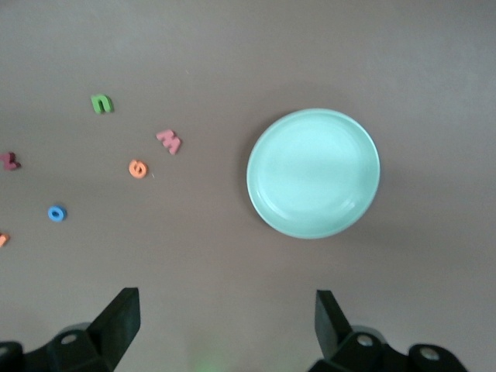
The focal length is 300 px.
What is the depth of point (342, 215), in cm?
47.8
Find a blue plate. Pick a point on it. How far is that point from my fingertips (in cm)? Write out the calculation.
Where the fingertips would meet: at (230, 296), depth ≈ 16.4 cm
Blue plate: at (314, 170), depth ≈ 46.4 cm
Ahead = object depth − fingertip depth = 46.4 − 16.4 = 30.0 cm
Right of the fingertips ≈ 11.0 cm
Down from the fingertips ≈ -8.5 cm
Straight-line distance = √(ahead² + right² + down²) = √(30.0² + 11.0² + (-8.5)²) = 33.1 cm
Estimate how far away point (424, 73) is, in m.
0.425
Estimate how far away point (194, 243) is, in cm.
50.8
